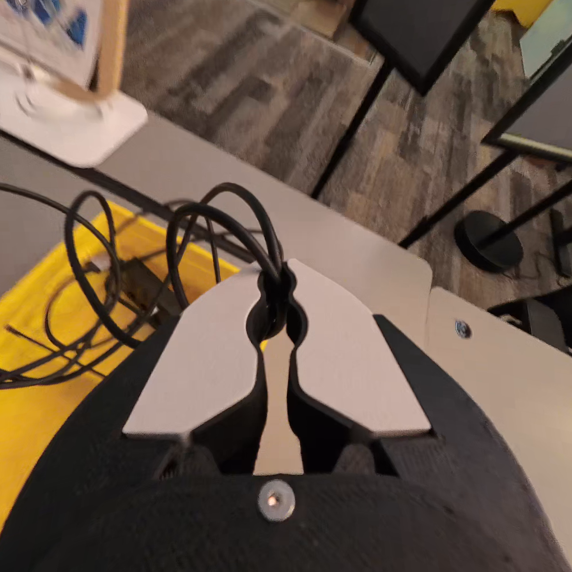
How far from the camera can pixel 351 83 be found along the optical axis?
2.124 m

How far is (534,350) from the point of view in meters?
0.600

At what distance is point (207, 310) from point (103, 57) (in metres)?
0.348

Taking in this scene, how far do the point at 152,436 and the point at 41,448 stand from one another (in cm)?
33.6

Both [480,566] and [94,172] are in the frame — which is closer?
[480,566]

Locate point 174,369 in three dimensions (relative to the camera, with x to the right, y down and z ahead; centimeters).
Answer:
(-2.8, 2.1, 7.8)

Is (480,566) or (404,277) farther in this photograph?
(404,277)

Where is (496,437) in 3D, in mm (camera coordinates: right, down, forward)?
(42, 30, 65)

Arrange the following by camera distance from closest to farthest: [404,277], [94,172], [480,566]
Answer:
[480,566] < [94,172] < [404,277]

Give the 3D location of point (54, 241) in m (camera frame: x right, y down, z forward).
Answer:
(-0.290, -0.057, 0.385)

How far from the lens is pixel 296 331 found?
0.102 m

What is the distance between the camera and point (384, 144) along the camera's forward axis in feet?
6.323

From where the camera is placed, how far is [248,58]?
1.892 metres

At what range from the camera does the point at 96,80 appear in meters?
0.316

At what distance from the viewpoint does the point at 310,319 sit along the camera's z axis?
3.75 inches

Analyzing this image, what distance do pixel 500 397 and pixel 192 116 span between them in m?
1.665

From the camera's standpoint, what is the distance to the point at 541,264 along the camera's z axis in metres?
1.868

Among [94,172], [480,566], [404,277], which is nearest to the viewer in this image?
[480,566]

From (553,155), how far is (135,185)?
70.7 centimetres

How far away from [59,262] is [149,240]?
0.281 feet

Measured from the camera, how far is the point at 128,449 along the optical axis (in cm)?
6.1

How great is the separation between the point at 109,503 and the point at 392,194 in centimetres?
188.3
